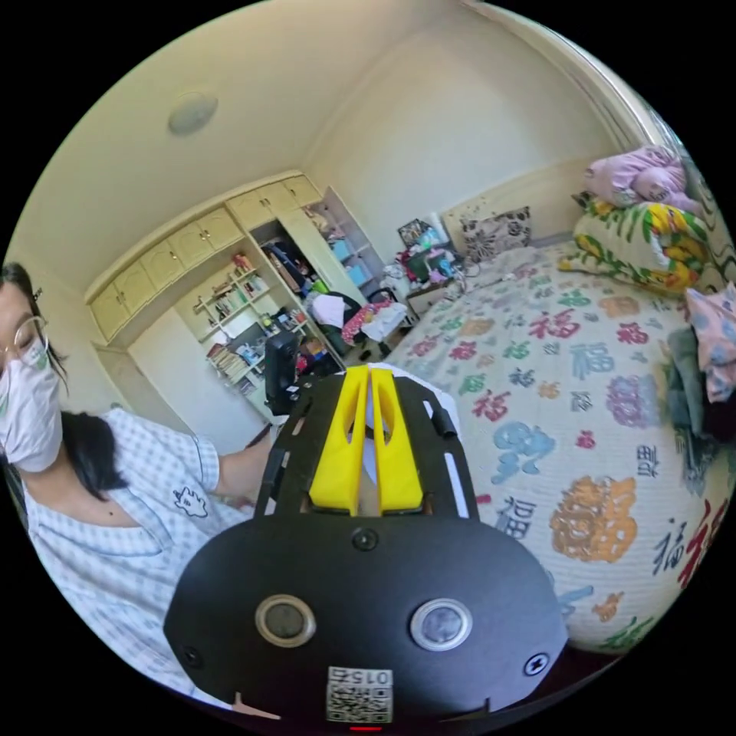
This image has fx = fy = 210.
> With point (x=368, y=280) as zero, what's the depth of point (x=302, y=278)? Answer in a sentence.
That's about -0.55 metres.
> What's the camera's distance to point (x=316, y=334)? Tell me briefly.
2.54 metres.
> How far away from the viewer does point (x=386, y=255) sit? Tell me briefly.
2.63 metres or so.
